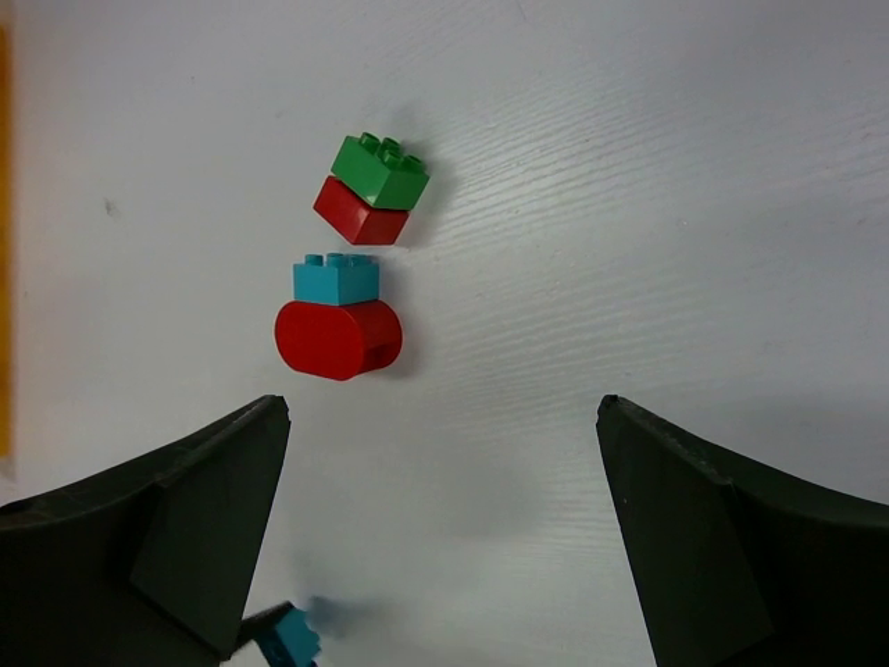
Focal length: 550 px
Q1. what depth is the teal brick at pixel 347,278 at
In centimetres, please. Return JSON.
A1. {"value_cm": 27.0}

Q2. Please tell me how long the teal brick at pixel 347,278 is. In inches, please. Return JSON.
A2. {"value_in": 1.7}

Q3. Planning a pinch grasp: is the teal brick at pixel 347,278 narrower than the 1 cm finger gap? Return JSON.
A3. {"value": false}

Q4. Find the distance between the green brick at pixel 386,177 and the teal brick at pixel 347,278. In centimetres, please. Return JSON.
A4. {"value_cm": 5.5}

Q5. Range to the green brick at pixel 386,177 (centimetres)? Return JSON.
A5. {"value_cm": 24.2}

